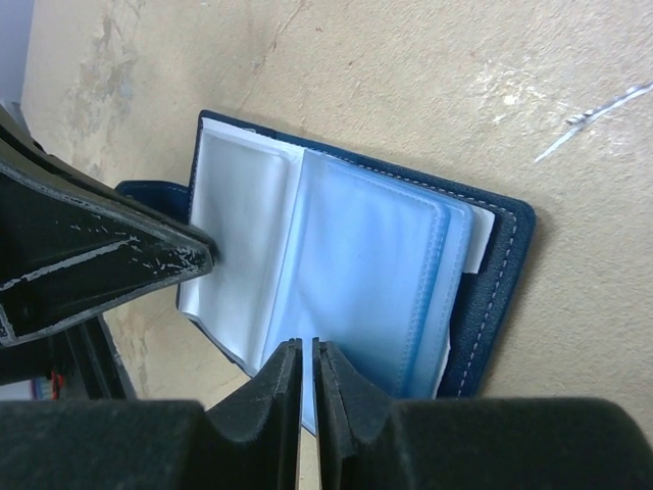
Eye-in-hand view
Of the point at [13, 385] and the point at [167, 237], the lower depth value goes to the point at [167, 237].
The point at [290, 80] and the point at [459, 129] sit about 7.6 cm from each other.
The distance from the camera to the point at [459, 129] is 12.5 cm.
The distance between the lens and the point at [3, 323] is 15.4 cm.
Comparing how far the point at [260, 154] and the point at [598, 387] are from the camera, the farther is the point at [260, 154].
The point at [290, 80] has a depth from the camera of 17.2 cm.
